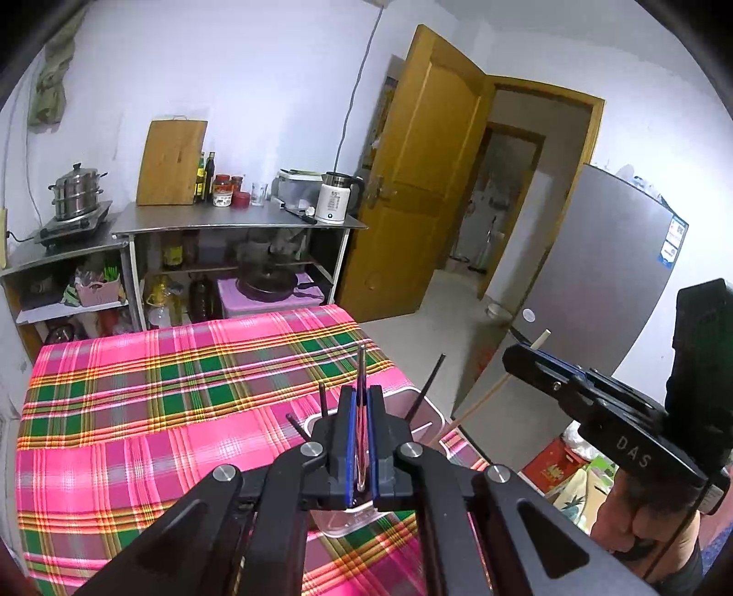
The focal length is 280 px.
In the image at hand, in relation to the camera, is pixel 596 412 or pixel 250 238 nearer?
pixel 596 412

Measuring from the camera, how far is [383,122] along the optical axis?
52.04 inches

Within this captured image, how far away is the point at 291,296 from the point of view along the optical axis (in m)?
1.398

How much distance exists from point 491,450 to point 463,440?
1.048 m

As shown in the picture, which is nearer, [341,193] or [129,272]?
[129,272]

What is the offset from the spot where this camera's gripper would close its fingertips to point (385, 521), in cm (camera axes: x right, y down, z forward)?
(2.9, 22.7, 16.9)

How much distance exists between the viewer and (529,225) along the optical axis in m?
2.394

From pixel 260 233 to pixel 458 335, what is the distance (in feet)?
5.466

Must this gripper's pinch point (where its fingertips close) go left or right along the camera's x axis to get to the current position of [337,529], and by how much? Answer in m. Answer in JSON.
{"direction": "left", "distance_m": 0.030}

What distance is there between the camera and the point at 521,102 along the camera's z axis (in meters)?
2.009

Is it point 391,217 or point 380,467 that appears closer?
point 380,467

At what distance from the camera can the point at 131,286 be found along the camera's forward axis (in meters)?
0.862

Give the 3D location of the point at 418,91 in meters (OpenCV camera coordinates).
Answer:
(0.297, -1.221, 1.110)

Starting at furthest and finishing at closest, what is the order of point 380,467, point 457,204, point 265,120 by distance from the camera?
point 457,204
point 265,120
point 380,467

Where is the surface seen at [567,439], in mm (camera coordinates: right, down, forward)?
(886, 515, 904)

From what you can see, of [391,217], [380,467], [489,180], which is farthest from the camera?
[489,180]

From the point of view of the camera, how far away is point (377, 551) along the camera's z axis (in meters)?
0.261

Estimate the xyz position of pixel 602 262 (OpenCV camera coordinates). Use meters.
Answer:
(0.859, -0.211, 0.723)

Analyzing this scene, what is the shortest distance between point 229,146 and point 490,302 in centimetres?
286.0

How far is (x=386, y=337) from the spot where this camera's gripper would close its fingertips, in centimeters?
178.7

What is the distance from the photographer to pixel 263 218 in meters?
1.141

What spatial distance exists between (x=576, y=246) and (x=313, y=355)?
0.989 metres

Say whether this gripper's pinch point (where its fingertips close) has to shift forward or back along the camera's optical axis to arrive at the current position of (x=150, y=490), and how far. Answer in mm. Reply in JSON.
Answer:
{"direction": "forward", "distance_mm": 98}

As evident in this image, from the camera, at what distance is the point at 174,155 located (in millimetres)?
955

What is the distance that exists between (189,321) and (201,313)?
108 mm

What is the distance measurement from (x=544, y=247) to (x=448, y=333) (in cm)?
140.1

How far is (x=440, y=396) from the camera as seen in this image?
5.144ft
